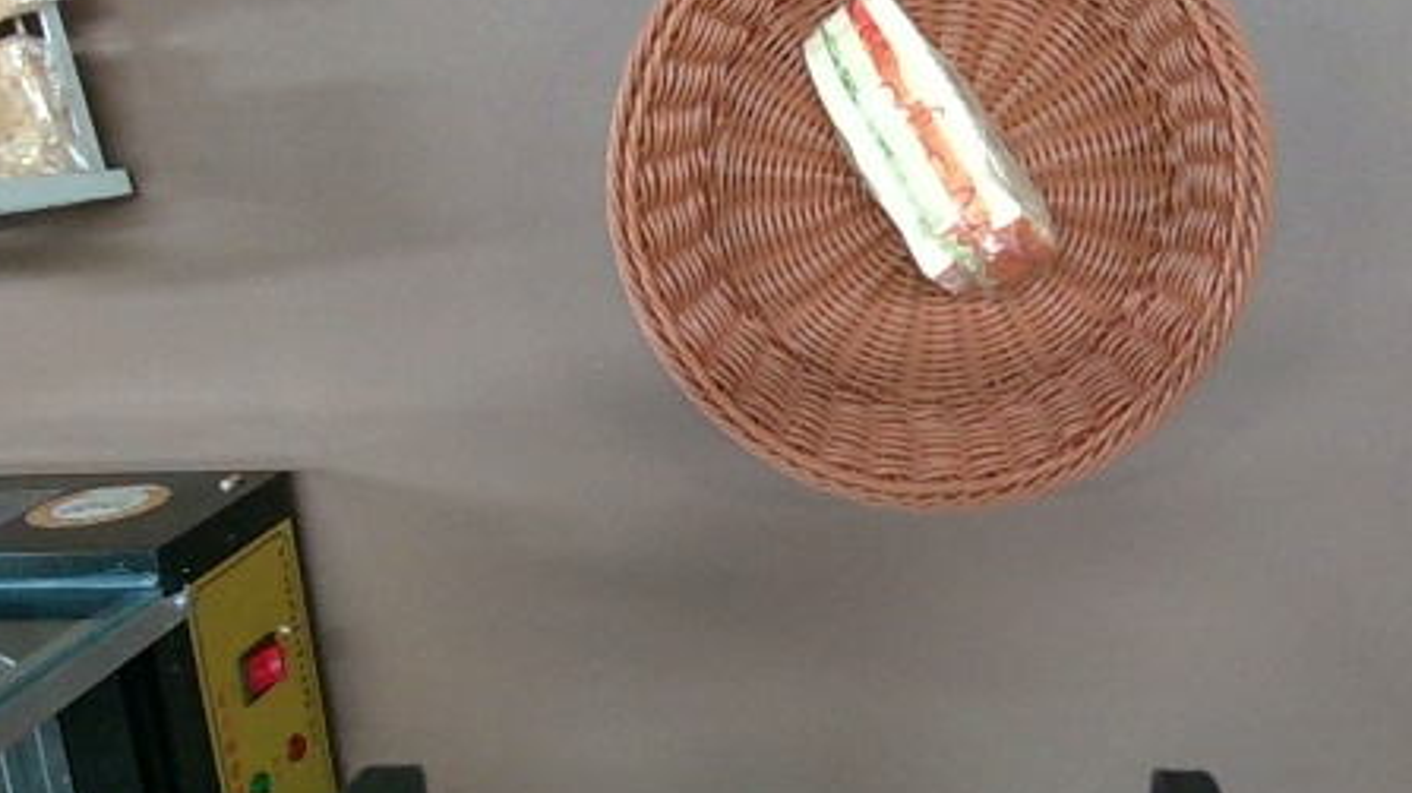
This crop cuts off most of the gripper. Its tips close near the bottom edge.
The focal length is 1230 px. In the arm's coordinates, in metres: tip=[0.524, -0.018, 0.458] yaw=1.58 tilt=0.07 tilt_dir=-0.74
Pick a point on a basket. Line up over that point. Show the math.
Basket: at (898, 393)
Spot straight below the gripper: (906, 302)
Gap right in the image ≈ -0.004 m
Gap up in the image ≈ -0.045 m
Image right, in the arm's axes = (cos(yaw), sin(yaw)) = (cos(1.58), sin(1.58)) = (-0.009, 1.000)
Image up, in the arm's axes = (-sin(yaw), cos(yaw)) = (-1.000, -0.009)
Move = gap right × image right + gap up × image up = -0.004 × (-0.009, 1.000) + (-0.045) × (-1.000, -0.009) = (0.045, -0.004) m
Goal = tip + move = (0.524, -0.018) + (0.045, -0.004) = (0.569, -0.022) m
Distance to move = √(0.045² + (-0.004)²) = 0.045 m
Lined up already (within 0.02 m)? 0.045 ≥ 0.02, so no
